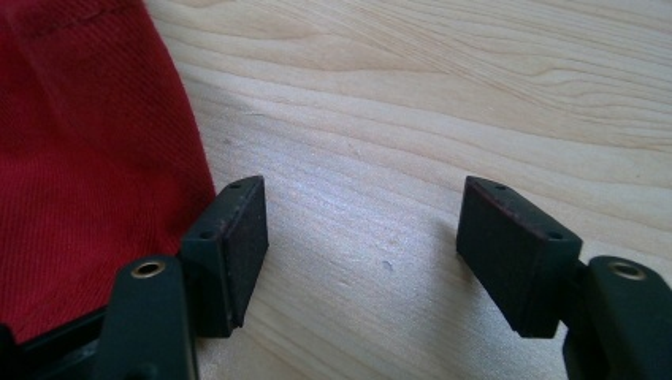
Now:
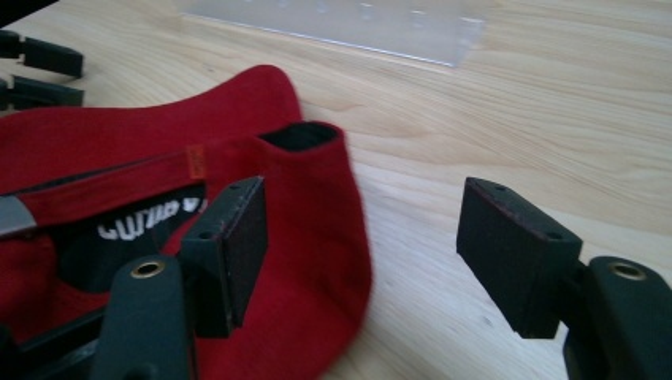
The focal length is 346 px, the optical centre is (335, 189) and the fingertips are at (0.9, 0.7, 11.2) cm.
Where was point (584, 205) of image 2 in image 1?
[500, 114]
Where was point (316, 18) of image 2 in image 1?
out of view
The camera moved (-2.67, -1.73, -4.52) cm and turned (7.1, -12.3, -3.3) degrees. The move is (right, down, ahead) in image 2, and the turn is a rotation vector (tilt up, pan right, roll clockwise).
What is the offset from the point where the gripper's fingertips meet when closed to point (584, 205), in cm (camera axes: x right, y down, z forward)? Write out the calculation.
Match in image 1: (500, 114)
Lens distortion: small
With the camera's turn undone = (500, 114) rotated by (-7.1, 12.3, 3.3) degrees = (602, 164)
Disparity in y = 164 − 205 = -41 px
Pixels from centre = 164 − 189 = -25 px
Depth = (focal length × move down − pixels from centre × move ahead) / disparity = (346 × (-1.73) − (-25) × (-4.52)) / (-41) = (-598.58 − 113) / (-41) = -711.58 / (-41) = 17.4 cm
Right of the camera ≈ 12.7 cm
Down from the camera ≈ 0.8 cm
Offset = (right, down, depth) − fingertips = (12.7, 0.8, 17.4) − (0.9, 0.7, 11.2) = (11.8, 0.1, 6.2) cm
If I closed now, would that point be between the fingertips? no
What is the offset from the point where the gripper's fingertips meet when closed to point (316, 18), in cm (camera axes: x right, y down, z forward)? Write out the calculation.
Match in image 1: out of view, so can't triangulate
Estimated depth ≈ 27.9 cm
Right of the camera = (x − centre x) × depth / focal length = (316 − 335) × 27.9 / 346 = -1.5 cm
Down from the camera = (y − centre y) × depth / focal length = (18 − 189) × 27.9 / 346 = -13.8 cm
Offset = (right, down, depth) − fingertips = (-1.5, -13.8, 27.9) − (0.9, 0.7, 11.2) = (-2.4, -14.5, 16.7) cm
If I closed now, would that point be between the fingertips? no
